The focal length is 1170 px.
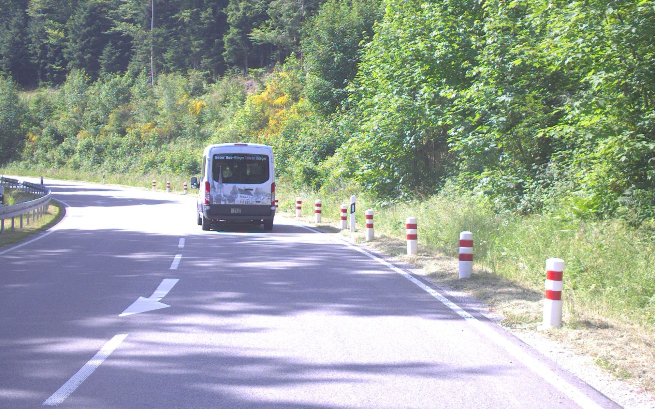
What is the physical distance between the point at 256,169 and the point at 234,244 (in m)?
5.52

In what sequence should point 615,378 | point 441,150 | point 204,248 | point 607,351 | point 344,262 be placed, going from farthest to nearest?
point 441,150 > point 204,248 > point 344,262 > point 607,351 > point 615,378

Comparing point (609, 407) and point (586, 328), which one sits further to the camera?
point (586, 328)

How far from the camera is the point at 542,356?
1044cm

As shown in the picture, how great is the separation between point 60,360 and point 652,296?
755cm

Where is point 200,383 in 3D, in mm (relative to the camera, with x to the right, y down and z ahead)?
(-949, 1386, 8880)

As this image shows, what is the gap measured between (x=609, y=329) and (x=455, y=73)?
2038cm

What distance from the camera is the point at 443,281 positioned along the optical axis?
1774 cm

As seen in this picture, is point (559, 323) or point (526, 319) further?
point (526, 319)

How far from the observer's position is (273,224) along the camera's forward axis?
3271cm

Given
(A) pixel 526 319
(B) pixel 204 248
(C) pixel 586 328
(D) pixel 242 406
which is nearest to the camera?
(D) pixel 242 406

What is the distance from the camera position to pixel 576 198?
888 inches

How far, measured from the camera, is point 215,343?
11.0 metres

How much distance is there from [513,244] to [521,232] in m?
0.36

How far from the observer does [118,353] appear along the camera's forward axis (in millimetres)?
10406

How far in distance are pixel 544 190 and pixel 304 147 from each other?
4754cm

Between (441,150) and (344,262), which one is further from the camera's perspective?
(441,150)

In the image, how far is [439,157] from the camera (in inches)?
1378

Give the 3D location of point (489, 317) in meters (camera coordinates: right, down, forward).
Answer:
(1.86, 1.32, 13.23)

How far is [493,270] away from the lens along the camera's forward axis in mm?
19709

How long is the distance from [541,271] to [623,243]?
398cm

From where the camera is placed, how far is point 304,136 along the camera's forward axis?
71.1 metres

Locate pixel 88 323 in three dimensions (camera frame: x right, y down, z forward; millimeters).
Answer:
(-2520, 1301, 12456)
